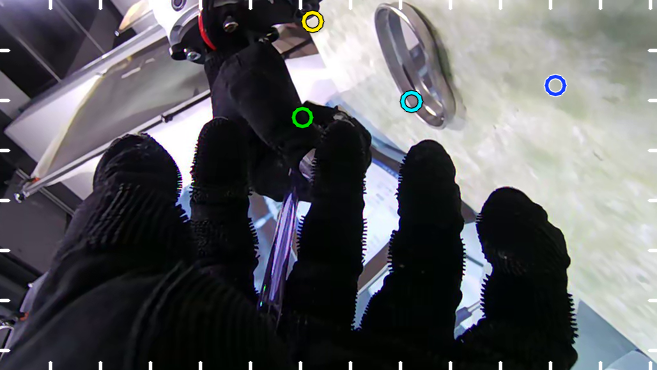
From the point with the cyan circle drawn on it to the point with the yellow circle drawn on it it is 16.6 inches.
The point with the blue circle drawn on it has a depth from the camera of 12.1 inches.
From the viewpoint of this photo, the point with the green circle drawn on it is 7.0 inches away.
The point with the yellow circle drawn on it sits 32.9 inches from the camera.
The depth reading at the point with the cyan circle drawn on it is 22.0 inches.
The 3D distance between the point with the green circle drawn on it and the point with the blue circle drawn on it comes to 9.8 inches.
